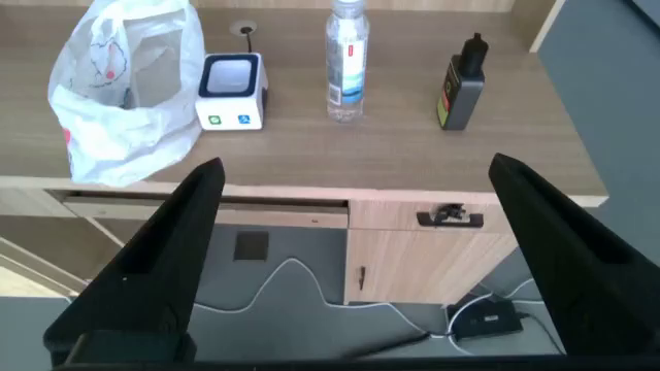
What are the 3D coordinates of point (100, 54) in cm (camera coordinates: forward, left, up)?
(53.8, 36.3, 20.5)

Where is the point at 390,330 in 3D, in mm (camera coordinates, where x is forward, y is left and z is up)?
(1039, -196, -461)

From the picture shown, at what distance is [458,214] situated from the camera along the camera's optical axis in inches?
19.97

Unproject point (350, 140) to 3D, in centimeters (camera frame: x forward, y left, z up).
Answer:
(52.0, -3.5, 6.4)

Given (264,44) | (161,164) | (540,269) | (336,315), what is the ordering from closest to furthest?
1. (540,269)
2. (161,164)
3. (264,44)
4. (336,315)

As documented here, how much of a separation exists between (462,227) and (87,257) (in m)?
1.026

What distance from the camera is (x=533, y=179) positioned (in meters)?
0.101

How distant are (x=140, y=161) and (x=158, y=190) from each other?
0.275ft

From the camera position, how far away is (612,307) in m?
0.066

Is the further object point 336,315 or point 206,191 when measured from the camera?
point 336,315

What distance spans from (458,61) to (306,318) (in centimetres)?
87.1

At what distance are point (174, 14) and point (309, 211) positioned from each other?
39.7 centimetres

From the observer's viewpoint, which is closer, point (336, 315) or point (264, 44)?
point (264, 44)

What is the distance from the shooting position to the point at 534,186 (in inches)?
3.94

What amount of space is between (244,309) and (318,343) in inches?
9.84

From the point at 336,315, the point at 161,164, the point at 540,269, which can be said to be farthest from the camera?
the point at 336,315

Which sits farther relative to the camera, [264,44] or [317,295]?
[317,295]

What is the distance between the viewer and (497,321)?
3.461ft

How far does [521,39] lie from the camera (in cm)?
66.9

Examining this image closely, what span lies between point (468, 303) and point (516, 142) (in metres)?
0.740

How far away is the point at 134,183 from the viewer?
1.572 ft

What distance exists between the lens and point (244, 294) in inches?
42.19

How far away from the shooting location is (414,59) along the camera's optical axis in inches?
24.89
